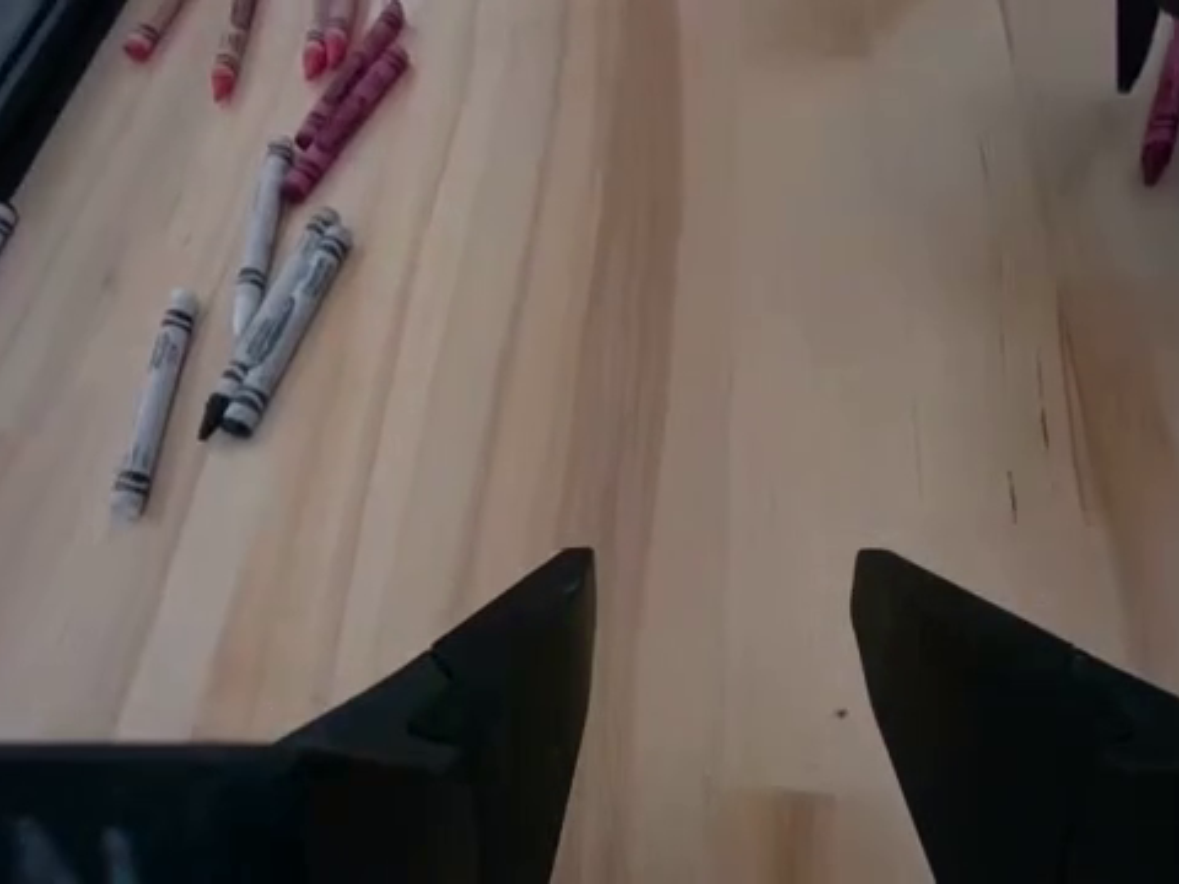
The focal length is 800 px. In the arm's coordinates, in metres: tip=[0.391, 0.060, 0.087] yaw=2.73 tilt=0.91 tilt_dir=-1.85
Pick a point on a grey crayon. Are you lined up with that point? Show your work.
Grey crayon: at (136, 475)
Where the gripper would land if lowered straight down: (779, 730)
Offset right in the image: about -0.185 m
Offset up in the image: about 0.077 m
Image right, in the arm's axes = (cos(yaw), sin(yaw)) = (cos(2.73), sin(2.73)) = (-0.916, 0.400)
Image up, in the arm's axes = (-sin(yaw), cos(yaw)) = (-0.400, -0.916)
Move = offset right * image right + offset up * image up = -0.185 * (-0.916, 0.400) + 0.077 * (-0.400, -0.916) = (0.139, -0.145) m
Target = tip + move = (0.391, 0.060) + (0.139, -0.145) = (0.530, -0.085) m
Length of the move = sqrt(0.139^2 + (-0.145)^2) = 0.201 m
Lined up (within 0.02 m)? 0.201 >= 0.02, so no
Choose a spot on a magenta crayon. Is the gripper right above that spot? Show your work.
Magenta crayon: at (1167, 109)
Where the gripper would land if lowered straight down: (779, 730)
Offset right in the image: about 0.134 m
Offset up in the image: about 0.174 m
Image right, in the arm's axes = (cos(yaw), sin(yaw)) = (cos(2.73), sin(2.73)) = (-0.916, 0.400)
Image up, in the arm's axes = (-sin(yaw), cos(yaw)) = (-0.400, -0.916)
Move = offset right * image right + offset up * image up = 0.134 * (-0.916, 0.400) + 0.174 * (-0.400, -0.916) = (-0.192, -0.106) m
Target = tip + move = (0.391, 0.060) + (-0.192, -0.106) = (0.199, -0.046) m
Length of the move = sqrt((-0.192)^2 + (-0.106)^2) = 0.219 m
Lined up (within 0.02 m)? 0.219 >= 0.02, so no
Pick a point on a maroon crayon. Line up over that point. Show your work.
Maroon crayon: at (386, 69)
Where the gripper would land if lowered straight down: (779, 730)
Offset right in the image: about -0.131 m
Offset up in the image: about 0.247 m
Image right, in the arm's axes = (cos(yaw), sin(yaw)) = (cos(2.73), sin(2.73)) = (-0.916, 0.400)
Image up, in the arm's axes = (-sin(yaw), cos(yaw)) = (-0.400, -0.916)
Move = offset right * image right + offset up * image up = -0.131 * (-0.916, 0.400) + 0.247 * (-0.400, -0.916) = (0.021, -0.279) m
Target = tip + move = (0.391, 0.060) + (0.021, -0.279) = (0.412, -0.219) m
Length of the move = sqrt(0.021^2 + (-0.279)^2) = 0.280 m
Lined up already (within 0.02 m)? 0.280 >= 0.02, so no
